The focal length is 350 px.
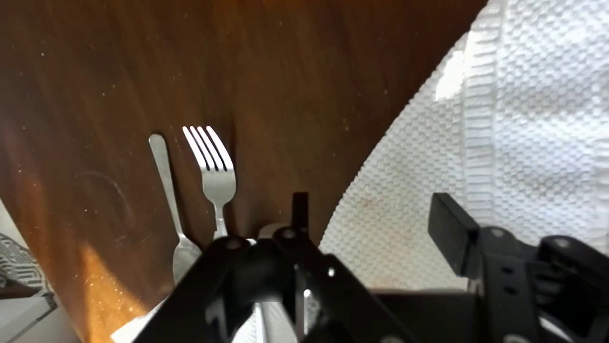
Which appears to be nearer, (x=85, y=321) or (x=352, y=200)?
(x=352, y=200)

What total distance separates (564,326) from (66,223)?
0.36 metres

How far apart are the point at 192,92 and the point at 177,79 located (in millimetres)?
13

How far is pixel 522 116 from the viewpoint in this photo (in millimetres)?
184

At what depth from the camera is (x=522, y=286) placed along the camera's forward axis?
0.292ft

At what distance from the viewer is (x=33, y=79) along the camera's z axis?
0.884ft

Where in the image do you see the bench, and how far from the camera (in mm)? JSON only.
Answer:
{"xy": [285, 95], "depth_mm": 225}

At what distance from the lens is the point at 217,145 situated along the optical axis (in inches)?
9.77

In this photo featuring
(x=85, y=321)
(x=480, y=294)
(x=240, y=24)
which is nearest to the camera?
(x=480, y=294)

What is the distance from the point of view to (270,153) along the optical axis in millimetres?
242

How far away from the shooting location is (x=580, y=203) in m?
0.19

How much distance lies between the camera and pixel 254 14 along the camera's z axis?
21.3cm

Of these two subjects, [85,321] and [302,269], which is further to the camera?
[85,321]

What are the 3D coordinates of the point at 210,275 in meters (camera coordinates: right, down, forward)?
(-0.028, 0.029, 0.100)

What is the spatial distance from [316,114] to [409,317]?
158mm

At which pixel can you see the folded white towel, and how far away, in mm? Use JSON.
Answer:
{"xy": [538, 119], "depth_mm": 182}

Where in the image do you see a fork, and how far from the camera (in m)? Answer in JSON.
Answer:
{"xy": [219, 185], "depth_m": 0.258}

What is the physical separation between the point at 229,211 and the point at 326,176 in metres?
0.08

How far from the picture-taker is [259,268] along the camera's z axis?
0.375 feet

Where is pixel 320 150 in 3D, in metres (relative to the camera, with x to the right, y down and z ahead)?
(0.009, -0.016, 0.233)
